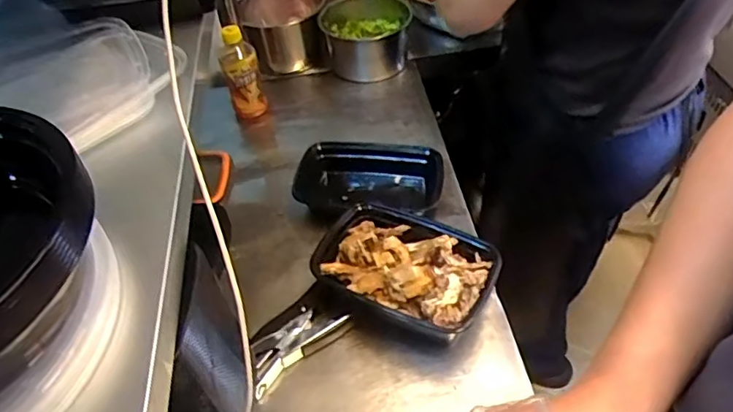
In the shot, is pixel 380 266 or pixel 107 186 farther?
pixel 380 266

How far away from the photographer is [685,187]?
0.400m

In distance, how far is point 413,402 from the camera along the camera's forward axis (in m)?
0.645

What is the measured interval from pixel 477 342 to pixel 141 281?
0.411m

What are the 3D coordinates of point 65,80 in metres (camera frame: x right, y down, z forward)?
(-0.291, -0.121, 0.555)

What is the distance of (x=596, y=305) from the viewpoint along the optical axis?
1.531 meters

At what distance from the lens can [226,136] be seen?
3.340 ft

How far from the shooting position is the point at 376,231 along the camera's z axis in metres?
0.724

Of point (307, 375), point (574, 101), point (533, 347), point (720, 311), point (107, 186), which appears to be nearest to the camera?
point (720, 311)

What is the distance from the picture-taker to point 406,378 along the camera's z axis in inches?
26.01

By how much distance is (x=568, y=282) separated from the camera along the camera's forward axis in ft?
4.468

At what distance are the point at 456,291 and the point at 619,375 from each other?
1.063 feet

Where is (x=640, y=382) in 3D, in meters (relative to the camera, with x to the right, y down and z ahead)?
(0.166, 0.107, 0.348)

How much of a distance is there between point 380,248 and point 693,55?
0.494 m

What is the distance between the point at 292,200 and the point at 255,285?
176 millimetres

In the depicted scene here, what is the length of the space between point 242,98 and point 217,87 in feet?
0.597

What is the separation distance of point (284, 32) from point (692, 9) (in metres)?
0.668

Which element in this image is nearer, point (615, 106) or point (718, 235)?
point (718, 235)

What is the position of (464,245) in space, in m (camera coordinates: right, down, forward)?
(0.122, 0.049, 0.714)

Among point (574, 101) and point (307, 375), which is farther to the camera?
point (574, 101)

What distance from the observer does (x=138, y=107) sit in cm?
53.6

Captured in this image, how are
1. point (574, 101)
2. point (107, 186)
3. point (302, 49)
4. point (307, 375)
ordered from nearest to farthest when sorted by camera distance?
point (107, 186) < point (307, 375) < point (574, 101) < point (302, 49)

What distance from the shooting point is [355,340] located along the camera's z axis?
2.266 feet
